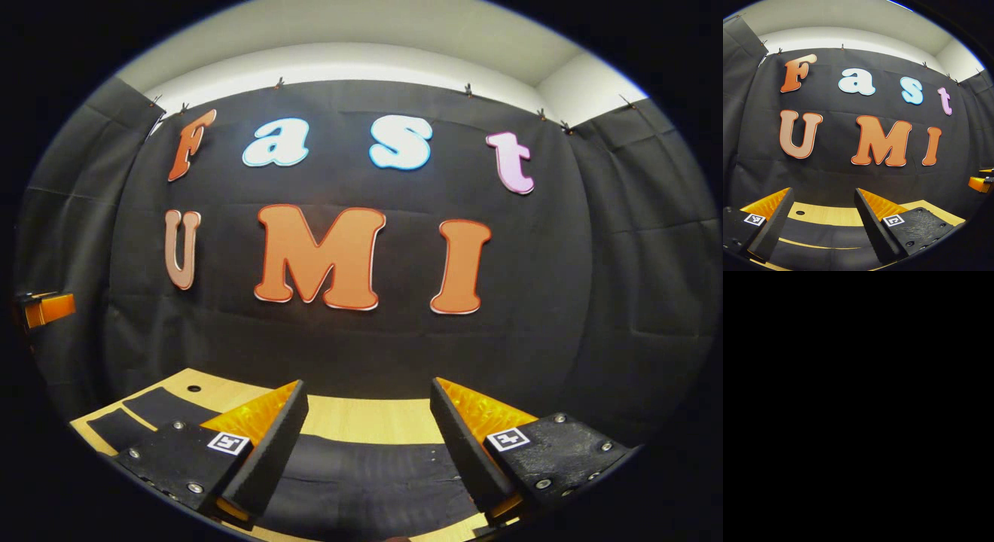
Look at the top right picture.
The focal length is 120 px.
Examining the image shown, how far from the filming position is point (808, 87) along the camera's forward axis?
0.62 meters

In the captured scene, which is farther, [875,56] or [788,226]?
[875,56]

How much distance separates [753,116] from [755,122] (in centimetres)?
4.8

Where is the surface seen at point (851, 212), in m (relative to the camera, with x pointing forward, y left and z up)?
(0.672, 0.008, -0.588)

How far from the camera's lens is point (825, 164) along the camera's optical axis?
2.136ft

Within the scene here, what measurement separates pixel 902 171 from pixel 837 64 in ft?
2.90

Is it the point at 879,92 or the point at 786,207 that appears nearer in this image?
the point at 786,207

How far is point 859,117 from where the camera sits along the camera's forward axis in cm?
65.6

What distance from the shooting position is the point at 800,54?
1.993 ft

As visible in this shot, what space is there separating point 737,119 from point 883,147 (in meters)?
0.94

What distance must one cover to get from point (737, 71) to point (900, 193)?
4.846ft

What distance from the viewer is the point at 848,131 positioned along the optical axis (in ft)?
2.14

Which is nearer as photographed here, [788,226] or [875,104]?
[788,226]

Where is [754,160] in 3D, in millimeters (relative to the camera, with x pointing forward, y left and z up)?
(531, 645, -188)

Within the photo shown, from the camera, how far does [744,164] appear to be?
19.65 inches

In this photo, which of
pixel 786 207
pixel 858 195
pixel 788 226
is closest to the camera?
pixel 786 207

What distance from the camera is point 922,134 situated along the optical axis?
2.426ft

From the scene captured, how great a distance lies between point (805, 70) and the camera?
61.7 cm

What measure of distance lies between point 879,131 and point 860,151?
165 mm

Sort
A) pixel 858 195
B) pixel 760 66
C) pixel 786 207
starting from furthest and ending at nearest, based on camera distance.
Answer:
pixel 760 66, pixel 858 195, pixel 786 207

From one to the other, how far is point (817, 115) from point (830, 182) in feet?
1.50

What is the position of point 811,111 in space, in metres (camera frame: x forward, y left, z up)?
(0.620, 0.255, 0.154)

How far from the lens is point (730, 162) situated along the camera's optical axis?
1.355ft
